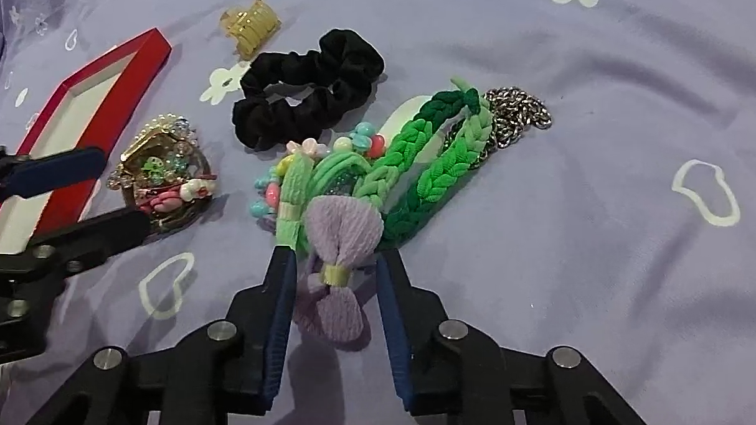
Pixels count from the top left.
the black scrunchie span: 86mm.
